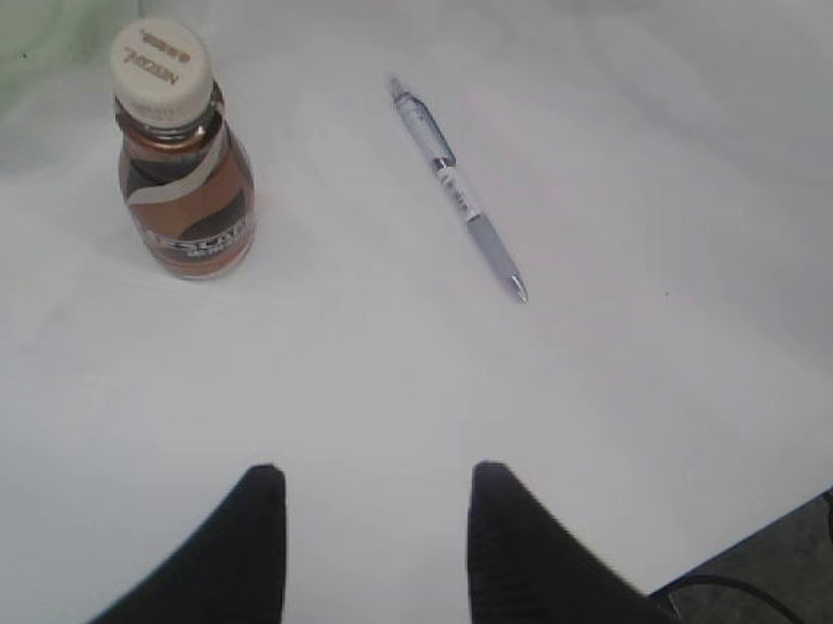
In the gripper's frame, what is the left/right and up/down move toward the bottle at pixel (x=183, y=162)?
Left by 7.2 cm and up by 3.3 cm

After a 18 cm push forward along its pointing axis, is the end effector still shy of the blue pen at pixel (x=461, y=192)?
Yep

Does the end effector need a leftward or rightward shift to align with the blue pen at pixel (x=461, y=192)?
Right

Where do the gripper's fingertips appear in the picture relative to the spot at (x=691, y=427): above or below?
Below

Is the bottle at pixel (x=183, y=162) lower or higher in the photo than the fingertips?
Higher

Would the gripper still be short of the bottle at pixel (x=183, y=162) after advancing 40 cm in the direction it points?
Nope

